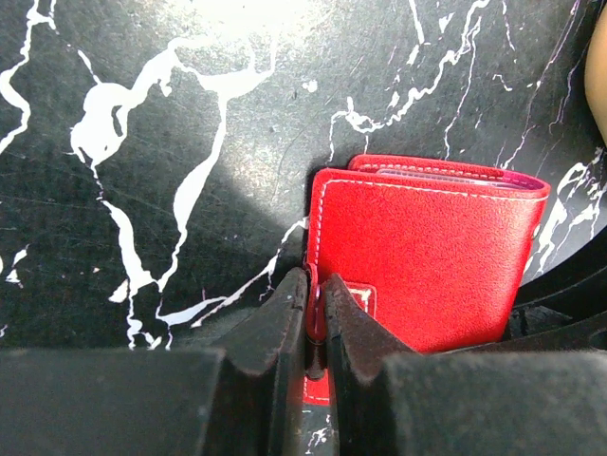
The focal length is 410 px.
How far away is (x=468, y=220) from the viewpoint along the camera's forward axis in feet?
0.44

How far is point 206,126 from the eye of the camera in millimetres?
114

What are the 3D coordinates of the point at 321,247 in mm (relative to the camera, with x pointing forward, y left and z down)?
(143, -6, 7)

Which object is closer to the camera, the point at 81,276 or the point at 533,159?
the point at 81,276

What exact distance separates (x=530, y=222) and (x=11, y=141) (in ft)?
0.49

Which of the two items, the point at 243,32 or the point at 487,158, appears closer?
the point at 243,32

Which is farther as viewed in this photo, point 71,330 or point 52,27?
point 71,330

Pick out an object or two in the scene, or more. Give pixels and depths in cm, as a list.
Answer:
- red cover (429, 256): 14.0 cm

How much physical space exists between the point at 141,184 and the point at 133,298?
3.6 centimetres

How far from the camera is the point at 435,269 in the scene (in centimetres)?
14.3

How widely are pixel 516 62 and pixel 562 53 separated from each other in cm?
2.8

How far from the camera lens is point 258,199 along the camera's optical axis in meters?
0.13

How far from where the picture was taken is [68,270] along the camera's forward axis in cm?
11.4

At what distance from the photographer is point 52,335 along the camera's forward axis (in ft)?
0.39

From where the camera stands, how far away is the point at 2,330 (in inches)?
4.42

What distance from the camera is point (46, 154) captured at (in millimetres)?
100

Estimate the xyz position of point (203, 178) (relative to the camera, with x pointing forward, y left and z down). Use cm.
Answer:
(11.9, 2.9, -1.4)
